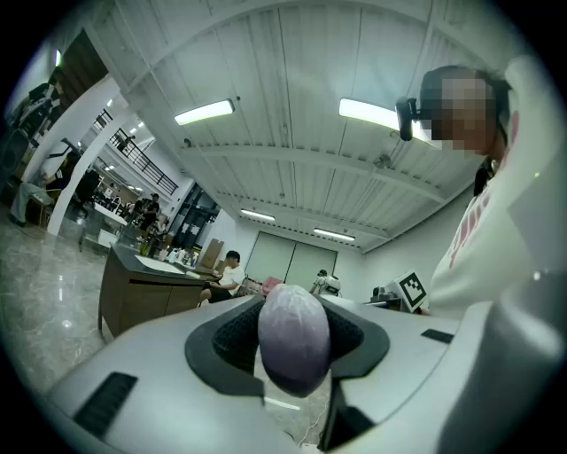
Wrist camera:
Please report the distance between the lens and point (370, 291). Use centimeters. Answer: 351.3 centimeters.
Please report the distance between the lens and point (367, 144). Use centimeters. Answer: 145.0 centimeters.
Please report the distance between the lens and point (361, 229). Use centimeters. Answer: 330.3 centimeters.
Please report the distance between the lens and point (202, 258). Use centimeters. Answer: 521.7 centimeters.
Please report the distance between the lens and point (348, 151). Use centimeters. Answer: 166.3 centimeters.
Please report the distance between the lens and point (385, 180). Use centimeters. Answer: 164.3 centimeters.
